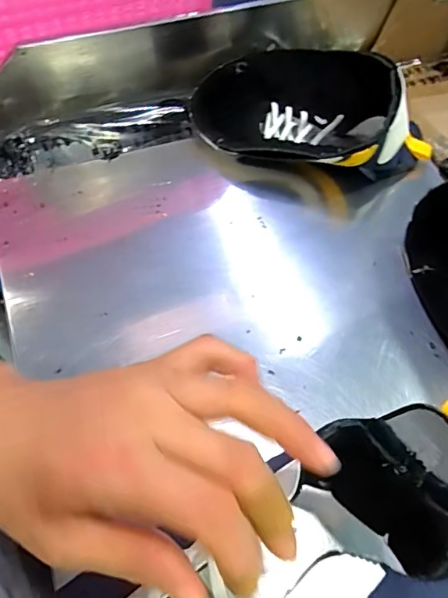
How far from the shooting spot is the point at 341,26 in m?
0.594

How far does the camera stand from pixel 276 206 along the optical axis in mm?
502

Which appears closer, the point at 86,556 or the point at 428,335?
the point at 86,556

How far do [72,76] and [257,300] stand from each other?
317 millimetres

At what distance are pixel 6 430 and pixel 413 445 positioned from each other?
0.201m

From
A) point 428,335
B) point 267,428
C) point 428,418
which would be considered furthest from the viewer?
point 428,335

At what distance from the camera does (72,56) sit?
1.567ft

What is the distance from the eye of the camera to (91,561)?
0.566 feet

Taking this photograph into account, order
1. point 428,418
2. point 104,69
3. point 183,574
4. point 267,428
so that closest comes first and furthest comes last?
point 183,574 → point 267,428 → point 428,418 → point 104,69

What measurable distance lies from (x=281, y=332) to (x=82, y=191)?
0.267 meters

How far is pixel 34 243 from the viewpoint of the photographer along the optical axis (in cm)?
45.9

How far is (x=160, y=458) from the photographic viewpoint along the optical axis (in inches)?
6.65

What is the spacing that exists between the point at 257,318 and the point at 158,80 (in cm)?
33.2

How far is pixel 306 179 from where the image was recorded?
0.523m

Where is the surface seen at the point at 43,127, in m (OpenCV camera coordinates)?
(-0.208, -0.197, 0.532)

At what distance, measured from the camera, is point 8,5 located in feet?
1.422

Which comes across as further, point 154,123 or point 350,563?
point 154,123

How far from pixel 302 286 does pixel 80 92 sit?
0.332 meters

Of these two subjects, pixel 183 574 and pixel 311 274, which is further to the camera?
pixel 311 274

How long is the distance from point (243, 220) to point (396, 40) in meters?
0.364

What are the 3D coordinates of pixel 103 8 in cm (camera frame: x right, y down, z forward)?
(-12.8, -30.8, 49.0)

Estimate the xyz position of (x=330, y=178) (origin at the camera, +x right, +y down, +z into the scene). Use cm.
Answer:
(12.0, -13.6, 52.3)

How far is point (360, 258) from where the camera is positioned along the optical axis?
0.473 meters
